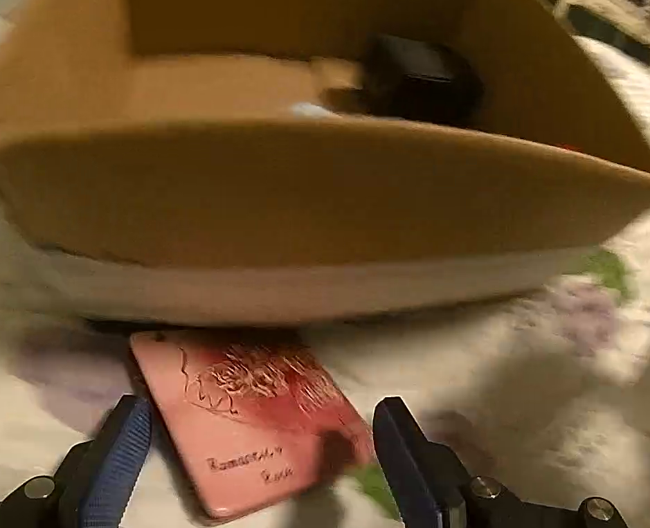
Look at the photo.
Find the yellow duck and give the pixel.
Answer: Not in view
What distance is there between the surface at (323, 81) and the pink flat case at (254, 417)? (Unit: millimetres) Roughly is fine. Don't use digits.
Answer: One hundred ninety-six millimetres
Find the open cardboard box and give the pixel.
Answer: (313, 196)
am i right that the surface at (604, 149) is further from camera than the surface at (620, 327)
(yes/no)
Answer: No
